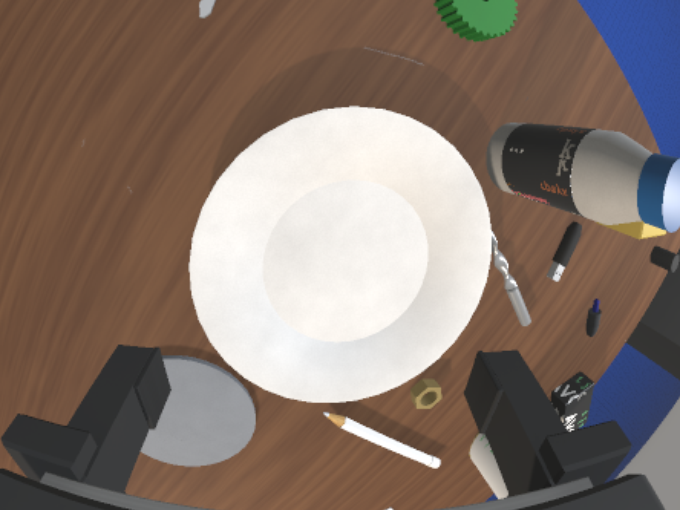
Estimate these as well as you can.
Prompt: Can you tell me whether the plate at column 340, row 255 or the nut at column 428, row 398 is closer to the camera?
Response: the plate

Prompt: farther from camera: the pencil at column 383, row 440 or the gear at column 475, row 11?
Response: the pencil

Prompt: What's the distance from my viewpoint to the point at column 400, row 307? (in centimetres)
Response: 21.8 centimeters

Prompt: depth of the plug at column 565, row 250
(in centimetres)
Response: 23.4 centimeters

Prompt: Quick check: how far is the plate at column 340, row 255 from the pencil at column 383, row 440? (in centimetres)
Response: 14.6 centimeters

Prompt: If I'm looking through this camera, how far away is the point at column 432, row 121? (in centimetres)
Response: 19.1 centimeters

Prompt: camera to the bottle at column 590, row 173 longer than camera to the coaster at column 201, row 415? True or false?
Response: false

Prompt: Give me the depth of the point at column 199, row 89. (in centimetres)
Response: 15.7 centimeters

